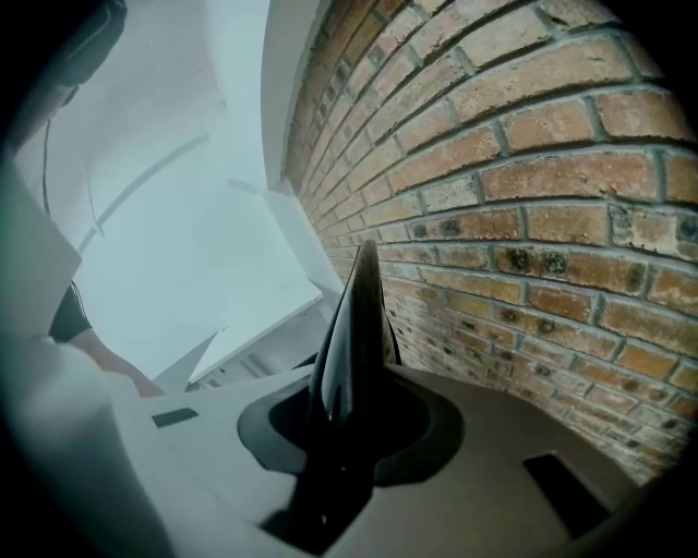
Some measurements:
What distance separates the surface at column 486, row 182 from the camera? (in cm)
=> 17.0 centimetres
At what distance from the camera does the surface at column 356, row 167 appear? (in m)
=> 0.384 metres
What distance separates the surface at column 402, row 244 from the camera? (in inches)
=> 16.3 inches
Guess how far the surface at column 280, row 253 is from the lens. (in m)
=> 1.058 metres
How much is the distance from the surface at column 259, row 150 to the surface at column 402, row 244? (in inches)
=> 27.9 inches
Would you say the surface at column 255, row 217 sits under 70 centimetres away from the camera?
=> no
